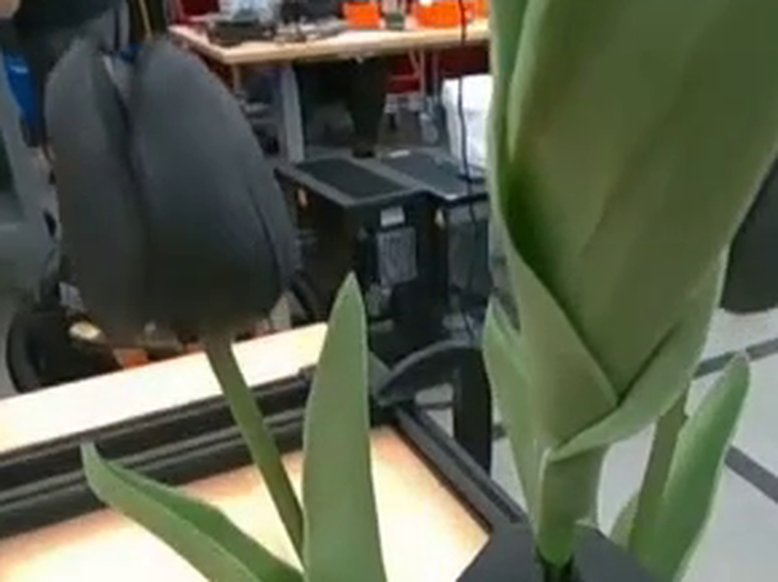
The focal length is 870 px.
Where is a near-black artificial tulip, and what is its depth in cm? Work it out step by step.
Position in the image: (178, 226)
Edge pixels: (152, 40), (192, 335)
Span in pixels = √((192 - 152)² + (335 - 40)²) = 298 px
Actual span ≈ 4.2 cm
Depth = focal length · actual span / span in pixels = 870 · 4.2 / 298 = 12.3 cm
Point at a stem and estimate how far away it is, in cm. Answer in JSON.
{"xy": [218, 347], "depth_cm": 14.0}
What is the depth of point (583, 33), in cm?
7.3
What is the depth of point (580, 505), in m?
0.101
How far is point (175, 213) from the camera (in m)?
0.122
